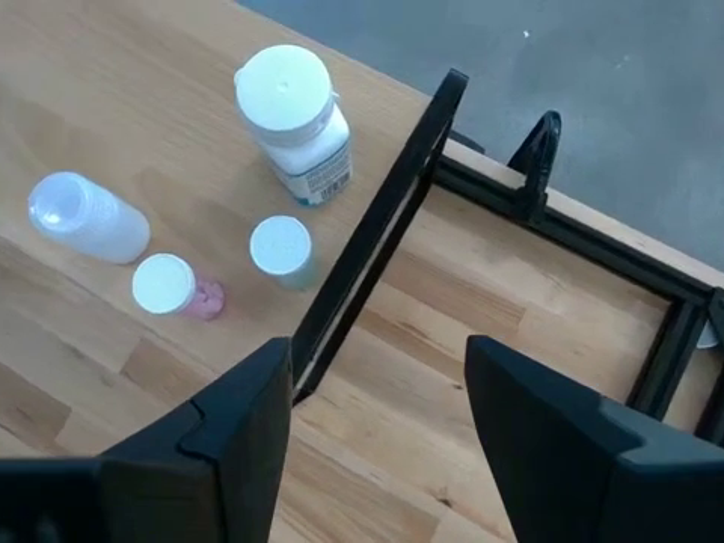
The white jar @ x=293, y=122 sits 19.7 centimeters from the camera.
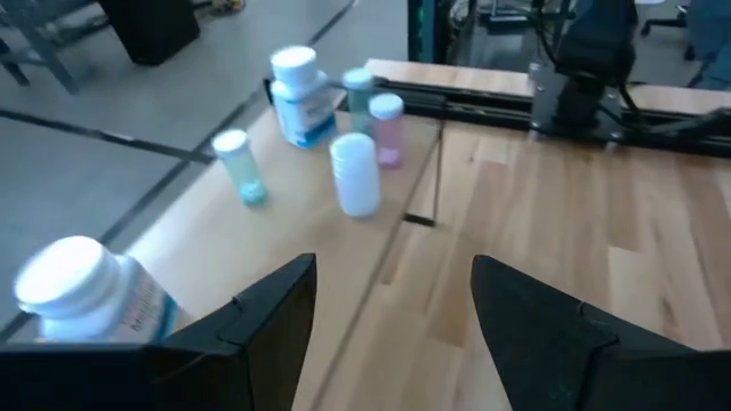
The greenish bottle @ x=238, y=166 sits 29.0 centimeters from the camera.
